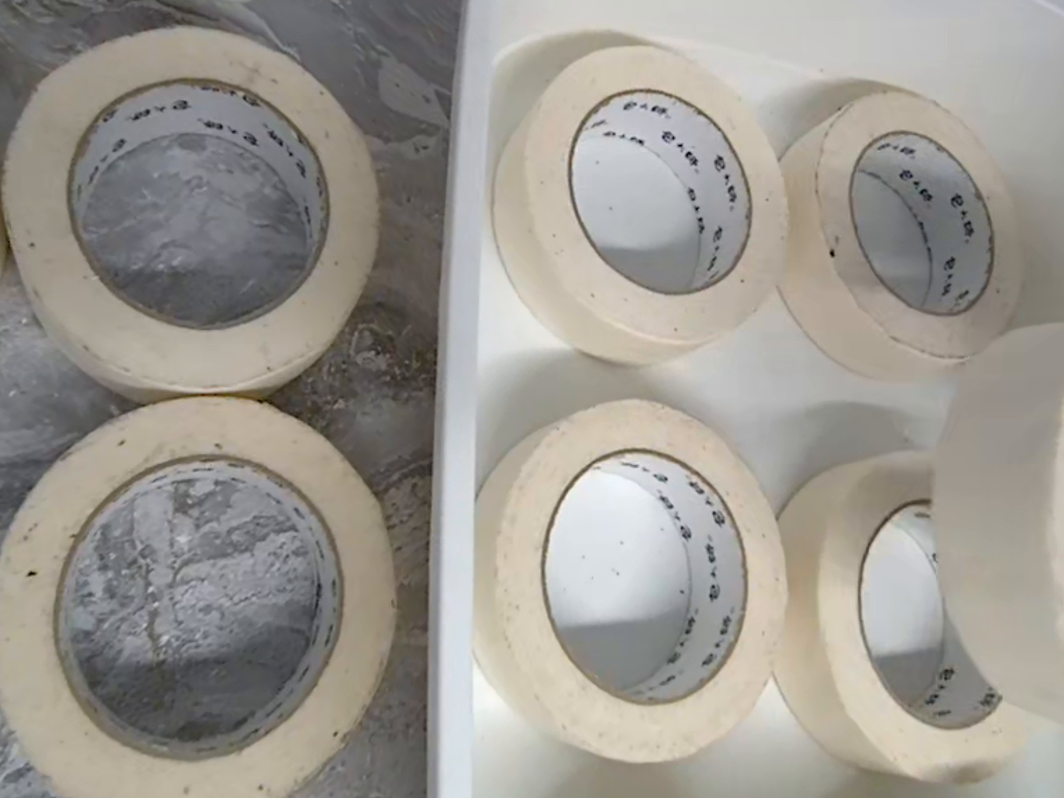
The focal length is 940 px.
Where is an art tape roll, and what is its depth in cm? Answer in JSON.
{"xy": [660, 224], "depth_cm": 40.5}
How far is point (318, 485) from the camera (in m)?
0.291
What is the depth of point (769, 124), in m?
0.439
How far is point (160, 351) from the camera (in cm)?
28.4
